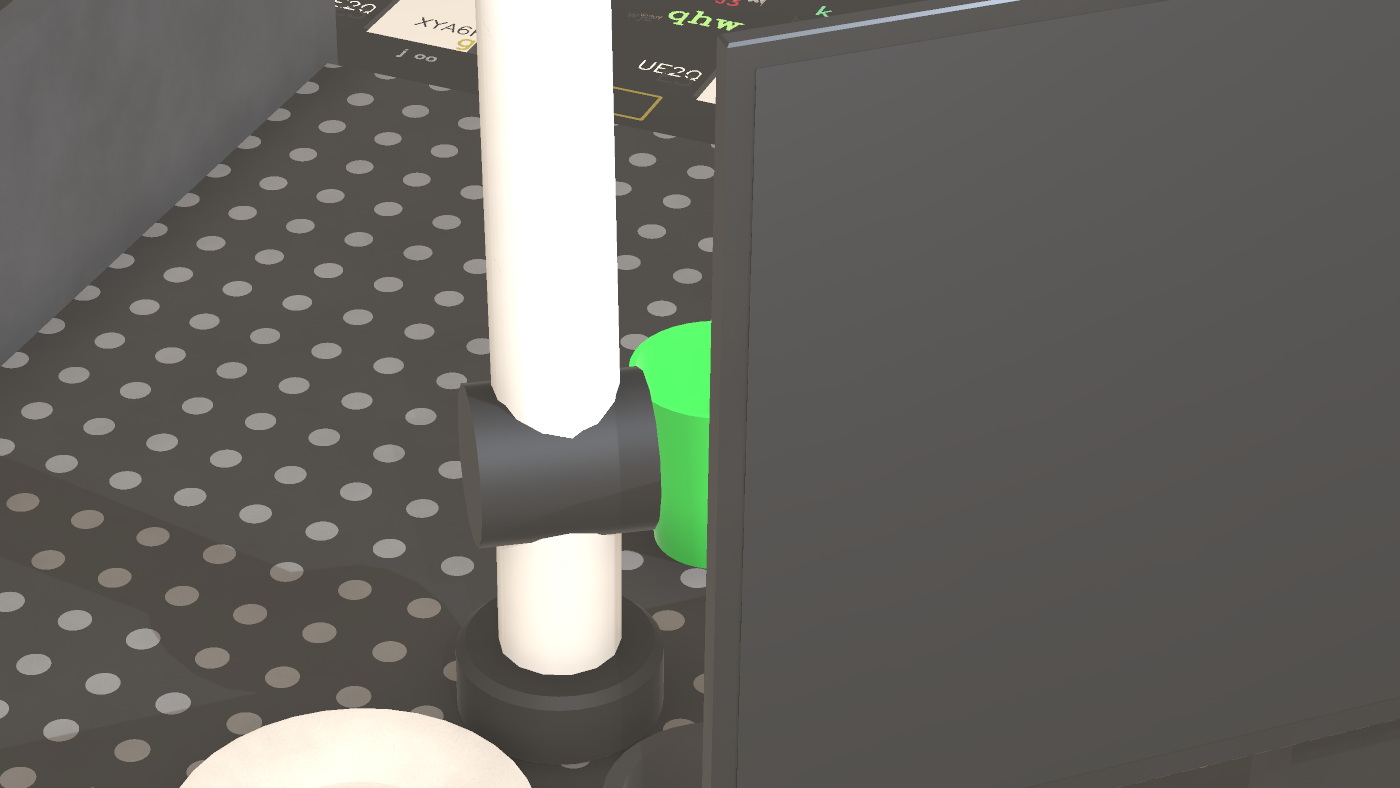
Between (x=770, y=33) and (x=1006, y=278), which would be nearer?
(x=770, y=33)

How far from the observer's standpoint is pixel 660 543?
1494 mm

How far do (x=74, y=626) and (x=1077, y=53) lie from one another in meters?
0.608

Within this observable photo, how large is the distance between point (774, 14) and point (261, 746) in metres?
2.565

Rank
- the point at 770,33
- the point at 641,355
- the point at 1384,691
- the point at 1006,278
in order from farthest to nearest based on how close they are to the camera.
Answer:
the point at 641,355, the point at 1384,691, the point at 1006,278, the point at 770,33

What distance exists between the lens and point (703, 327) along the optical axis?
1489mm

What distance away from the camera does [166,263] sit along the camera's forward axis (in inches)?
66.66

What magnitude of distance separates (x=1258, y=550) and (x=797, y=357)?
0.682ft

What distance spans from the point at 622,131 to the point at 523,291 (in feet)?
1.788

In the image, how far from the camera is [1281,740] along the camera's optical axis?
1207 millimetres

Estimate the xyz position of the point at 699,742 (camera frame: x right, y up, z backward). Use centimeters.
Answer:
(0.0, -13.5, -131.5)

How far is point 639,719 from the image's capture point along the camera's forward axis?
1.374 meters

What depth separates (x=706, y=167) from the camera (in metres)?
1.783

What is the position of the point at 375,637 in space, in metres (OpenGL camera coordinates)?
(-0.138, -0.103, -1.440)

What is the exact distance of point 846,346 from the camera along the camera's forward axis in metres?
1.040

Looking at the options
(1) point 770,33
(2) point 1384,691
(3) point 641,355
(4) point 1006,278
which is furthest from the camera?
(3) point 641,355

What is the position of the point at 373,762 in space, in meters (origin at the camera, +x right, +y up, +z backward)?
(-0.131, -0.148, -1.358)

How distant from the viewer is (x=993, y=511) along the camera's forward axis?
1.098m

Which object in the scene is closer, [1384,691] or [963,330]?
[963,330]

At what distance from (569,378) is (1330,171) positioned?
0.339 metres

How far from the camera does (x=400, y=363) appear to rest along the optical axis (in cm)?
162.0

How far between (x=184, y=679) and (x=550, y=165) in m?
0.304
